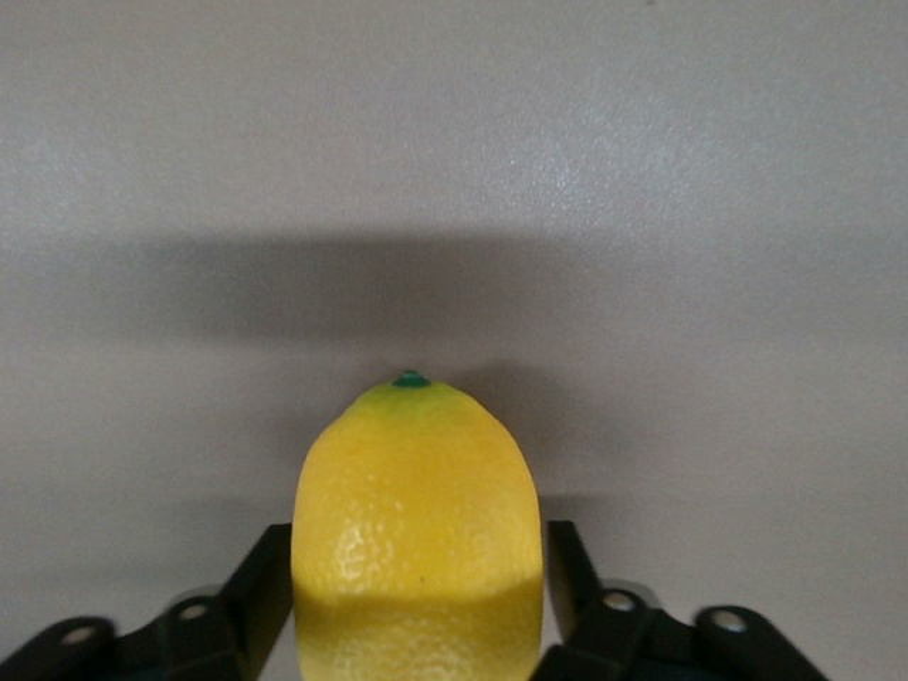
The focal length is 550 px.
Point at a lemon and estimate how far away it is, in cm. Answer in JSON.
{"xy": [417, 546], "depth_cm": 11.0}
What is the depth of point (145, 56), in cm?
14.2
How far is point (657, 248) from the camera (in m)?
0.15
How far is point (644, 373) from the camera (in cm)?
15.5
